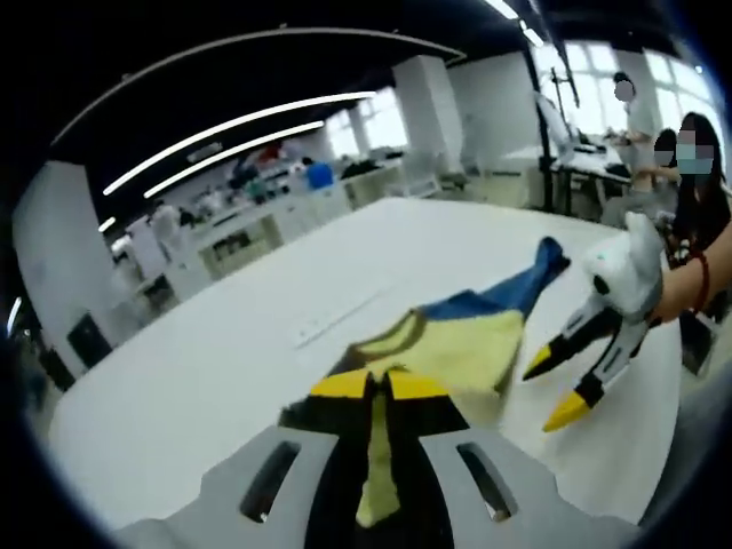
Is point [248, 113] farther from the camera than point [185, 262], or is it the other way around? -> Point [248, 113].
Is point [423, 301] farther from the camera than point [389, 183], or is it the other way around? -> Point [389, 183].
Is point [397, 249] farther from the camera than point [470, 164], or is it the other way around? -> Point [470, 164].
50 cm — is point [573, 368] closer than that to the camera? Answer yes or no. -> Yes.
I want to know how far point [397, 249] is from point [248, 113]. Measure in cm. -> Roughly 526 cm.
